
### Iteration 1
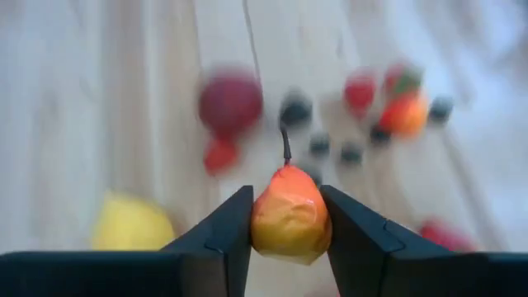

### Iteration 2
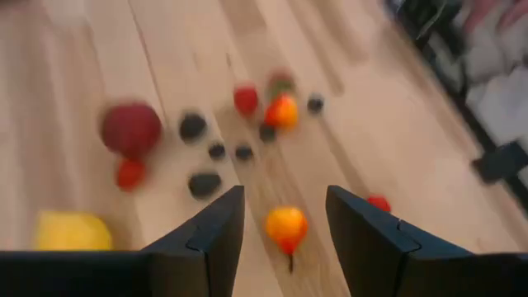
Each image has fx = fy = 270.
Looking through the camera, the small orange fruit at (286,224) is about 19.6 centimetres away.
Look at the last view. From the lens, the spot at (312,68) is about 27.7 centimetres away.
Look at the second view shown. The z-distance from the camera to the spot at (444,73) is 28.1 centimetres.
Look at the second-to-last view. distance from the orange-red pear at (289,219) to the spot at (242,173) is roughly 11.3 centimetres
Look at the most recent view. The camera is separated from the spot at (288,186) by 23.4 centimetres.
